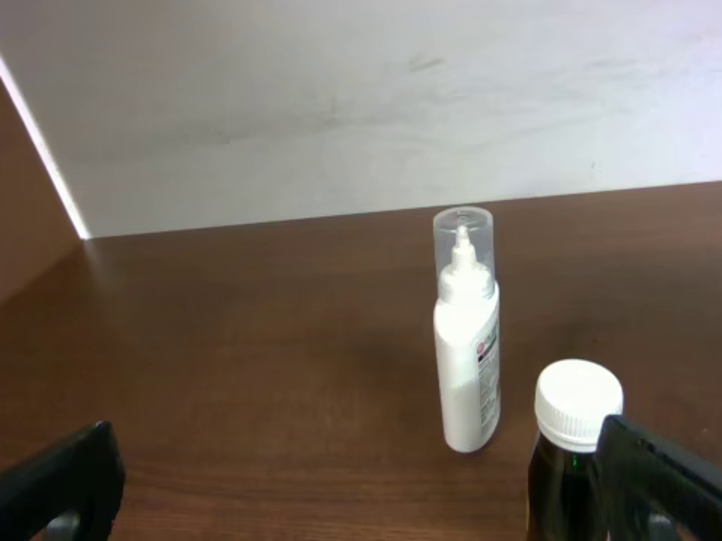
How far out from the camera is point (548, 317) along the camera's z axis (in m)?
0.397

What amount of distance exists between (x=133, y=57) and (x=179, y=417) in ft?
1.525

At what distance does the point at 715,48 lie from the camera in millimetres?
500

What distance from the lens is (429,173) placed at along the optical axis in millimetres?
619

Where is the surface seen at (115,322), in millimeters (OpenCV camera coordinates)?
(-259, 55, 512)

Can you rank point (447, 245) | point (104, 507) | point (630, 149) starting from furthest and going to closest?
point (630, 149) > point (447, 245) > point (104, 507)

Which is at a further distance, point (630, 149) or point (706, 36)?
point (630, 149)

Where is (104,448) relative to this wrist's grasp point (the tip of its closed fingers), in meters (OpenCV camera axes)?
(-0.046, -0.001, -0.006)

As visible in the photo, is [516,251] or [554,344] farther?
[516,251]

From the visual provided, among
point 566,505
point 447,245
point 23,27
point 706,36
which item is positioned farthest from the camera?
point 23,27

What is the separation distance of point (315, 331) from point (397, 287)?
95mm

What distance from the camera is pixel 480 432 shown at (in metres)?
0.285

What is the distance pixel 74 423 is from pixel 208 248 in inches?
11.98

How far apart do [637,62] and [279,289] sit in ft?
1.483

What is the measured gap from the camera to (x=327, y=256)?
56.4 cm

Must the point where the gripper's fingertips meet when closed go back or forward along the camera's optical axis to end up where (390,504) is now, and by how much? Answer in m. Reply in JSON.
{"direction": "forward", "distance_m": 0.178}

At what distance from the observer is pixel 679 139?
21.74 inches

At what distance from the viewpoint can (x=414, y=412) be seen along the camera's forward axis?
332 millimetres

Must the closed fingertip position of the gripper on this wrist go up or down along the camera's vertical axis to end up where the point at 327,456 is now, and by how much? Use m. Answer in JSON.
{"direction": "down", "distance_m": 0.084}

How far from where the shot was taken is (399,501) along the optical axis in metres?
0.274

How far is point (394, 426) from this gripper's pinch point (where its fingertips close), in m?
0.240

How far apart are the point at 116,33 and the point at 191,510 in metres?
0.560

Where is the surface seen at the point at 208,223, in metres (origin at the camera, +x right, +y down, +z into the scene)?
(-0.222, -0.069, 0.710)

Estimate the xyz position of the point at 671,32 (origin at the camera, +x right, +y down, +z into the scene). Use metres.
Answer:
(0.321, -0.246, 0.499)

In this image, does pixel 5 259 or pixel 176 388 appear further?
pixel 5 259

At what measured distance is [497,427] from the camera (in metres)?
0.308
